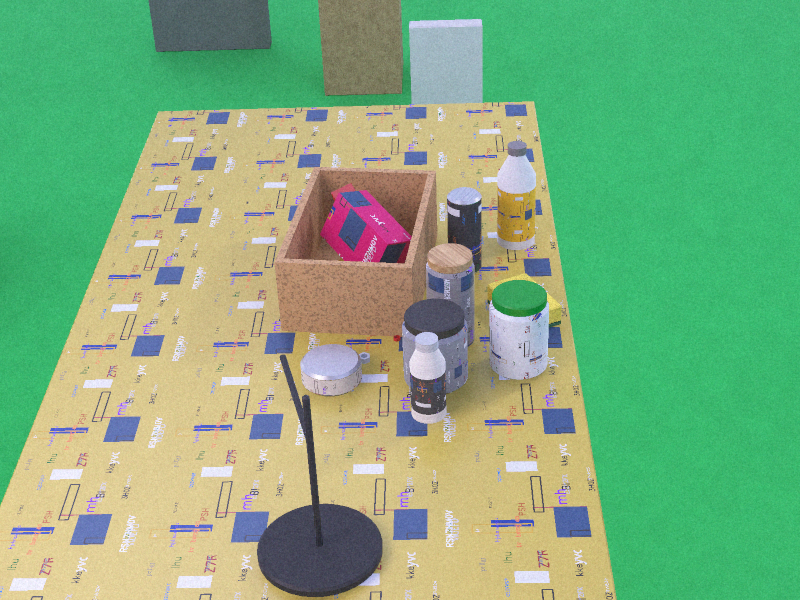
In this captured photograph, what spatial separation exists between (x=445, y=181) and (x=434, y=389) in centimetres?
69.2

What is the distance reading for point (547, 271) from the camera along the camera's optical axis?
207.2cm

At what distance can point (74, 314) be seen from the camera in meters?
3.656

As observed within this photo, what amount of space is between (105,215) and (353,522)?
274.3 centimetres

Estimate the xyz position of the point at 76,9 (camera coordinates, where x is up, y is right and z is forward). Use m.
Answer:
(1.260, -1.403, 5.691)

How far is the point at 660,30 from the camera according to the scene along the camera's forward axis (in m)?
5.248

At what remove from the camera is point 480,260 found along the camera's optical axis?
2069 millimetres

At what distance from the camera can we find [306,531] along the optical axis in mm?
1573

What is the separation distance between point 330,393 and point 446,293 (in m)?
0.214

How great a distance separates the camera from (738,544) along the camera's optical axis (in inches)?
110.44

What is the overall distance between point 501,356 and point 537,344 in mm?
53

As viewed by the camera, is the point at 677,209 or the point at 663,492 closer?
the point at 663,492

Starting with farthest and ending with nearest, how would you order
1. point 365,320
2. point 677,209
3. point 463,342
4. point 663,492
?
point 677,209 → point 663,492 → point 365,320 → point 463,342

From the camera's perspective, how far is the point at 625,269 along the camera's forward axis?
3749mm

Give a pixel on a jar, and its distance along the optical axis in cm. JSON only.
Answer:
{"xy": [447, 332], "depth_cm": 175.6}

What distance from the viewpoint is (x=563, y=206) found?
13.355 ft

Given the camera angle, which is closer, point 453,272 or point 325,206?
point 453,272

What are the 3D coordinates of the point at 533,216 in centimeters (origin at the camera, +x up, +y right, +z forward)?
(13.5, 21.5, 211.4)
